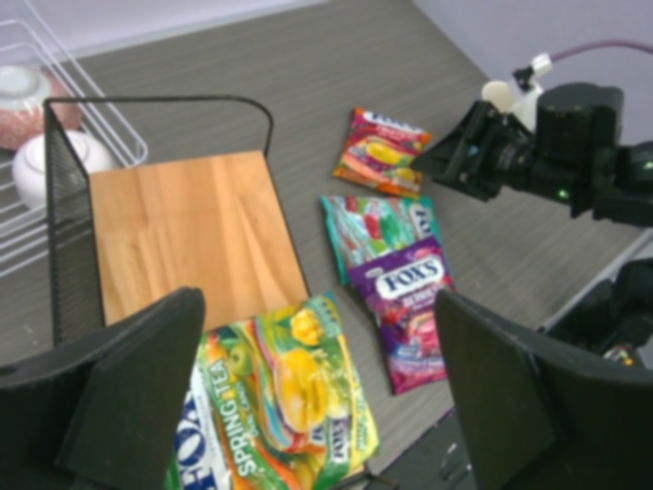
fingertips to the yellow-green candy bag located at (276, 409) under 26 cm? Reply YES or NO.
YES
